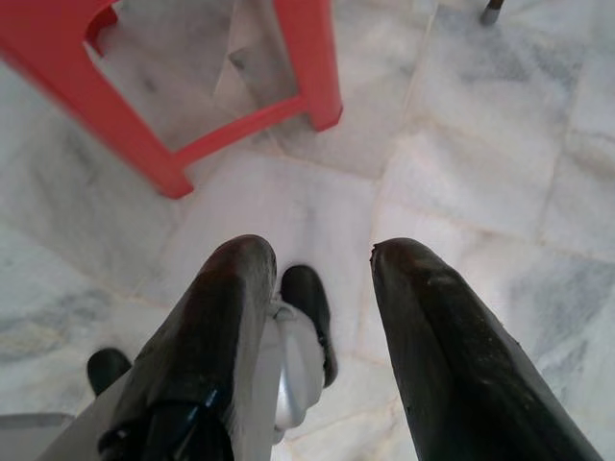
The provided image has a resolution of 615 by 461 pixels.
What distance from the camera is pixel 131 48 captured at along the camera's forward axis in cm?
69.4

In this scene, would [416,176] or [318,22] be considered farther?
[416,176]

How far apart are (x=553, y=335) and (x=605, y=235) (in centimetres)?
18.9

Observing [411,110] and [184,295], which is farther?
[411,110]

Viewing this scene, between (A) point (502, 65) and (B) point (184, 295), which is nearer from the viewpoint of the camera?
(B) point (184, 295)

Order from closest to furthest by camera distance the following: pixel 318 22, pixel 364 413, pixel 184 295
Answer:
1. pixel 184 295
2. pixel 318 22
3. pixel 364 413

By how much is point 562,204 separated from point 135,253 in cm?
72.4

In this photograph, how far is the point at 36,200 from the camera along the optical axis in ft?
2.190

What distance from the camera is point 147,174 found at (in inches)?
21.00

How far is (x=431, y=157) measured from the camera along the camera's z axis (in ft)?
2.163

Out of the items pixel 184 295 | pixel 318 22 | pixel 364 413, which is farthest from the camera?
pixel 364 413

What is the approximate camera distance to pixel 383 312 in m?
0.094

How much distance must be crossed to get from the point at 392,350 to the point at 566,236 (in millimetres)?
697

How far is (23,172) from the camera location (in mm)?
673

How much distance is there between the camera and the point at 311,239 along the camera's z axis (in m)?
0.650

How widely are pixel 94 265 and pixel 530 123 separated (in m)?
0.780

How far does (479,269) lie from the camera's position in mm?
643

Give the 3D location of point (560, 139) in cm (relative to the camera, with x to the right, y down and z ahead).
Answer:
(43.7, -14.9, 66.0)

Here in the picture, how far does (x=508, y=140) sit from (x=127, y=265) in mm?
680

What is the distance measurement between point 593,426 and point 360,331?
1.315 ft

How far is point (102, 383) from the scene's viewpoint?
61.0cm

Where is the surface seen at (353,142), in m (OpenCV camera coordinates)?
(0.081, -0.143, 0.663)

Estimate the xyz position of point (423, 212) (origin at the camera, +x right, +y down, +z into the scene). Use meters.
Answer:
(0.198, -0.023, 0.651)
